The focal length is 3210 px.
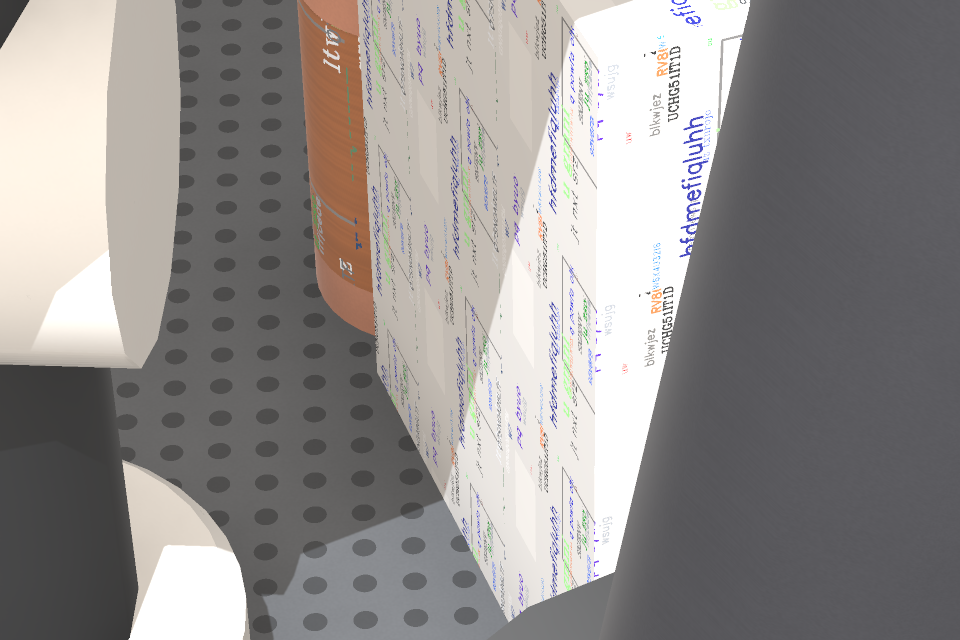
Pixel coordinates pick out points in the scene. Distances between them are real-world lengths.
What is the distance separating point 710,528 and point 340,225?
16.31 inches

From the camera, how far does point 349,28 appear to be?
0.779 m

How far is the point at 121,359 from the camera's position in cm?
62.3

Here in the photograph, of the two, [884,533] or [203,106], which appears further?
[203,106]

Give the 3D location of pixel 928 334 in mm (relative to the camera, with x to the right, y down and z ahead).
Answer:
(54, 2, 384)

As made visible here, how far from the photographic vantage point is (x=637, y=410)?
2.154ft

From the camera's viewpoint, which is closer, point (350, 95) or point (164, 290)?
point (164, 290)

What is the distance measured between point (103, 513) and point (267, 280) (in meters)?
0.183

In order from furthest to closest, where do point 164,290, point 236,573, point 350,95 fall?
1. point 350,95
2. point 236,573
3. point 164,290

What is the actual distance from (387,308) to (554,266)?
0.155 m

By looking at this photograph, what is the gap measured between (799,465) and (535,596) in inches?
13.29

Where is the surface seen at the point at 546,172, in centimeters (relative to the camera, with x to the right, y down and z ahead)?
(1.3, -3.0, 64.2)

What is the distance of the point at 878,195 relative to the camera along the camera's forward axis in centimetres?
37.8

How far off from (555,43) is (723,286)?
21.3 centimetres

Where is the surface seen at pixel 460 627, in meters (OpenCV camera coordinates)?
(-0.005, 0.073, 0.766)

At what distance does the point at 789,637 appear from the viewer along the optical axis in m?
0.416

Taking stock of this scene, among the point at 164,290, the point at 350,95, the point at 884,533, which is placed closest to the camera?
the point at 884,533

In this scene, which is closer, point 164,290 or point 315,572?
point 164,290

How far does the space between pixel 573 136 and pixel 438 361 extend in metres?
0.157

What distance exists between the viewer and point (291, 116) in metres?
0.915

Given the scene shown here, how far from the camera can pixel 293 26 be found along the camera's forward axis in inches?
37.28

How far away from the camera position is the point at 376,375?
0.833 meters

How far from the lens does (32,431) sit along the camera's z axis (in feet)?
2.143
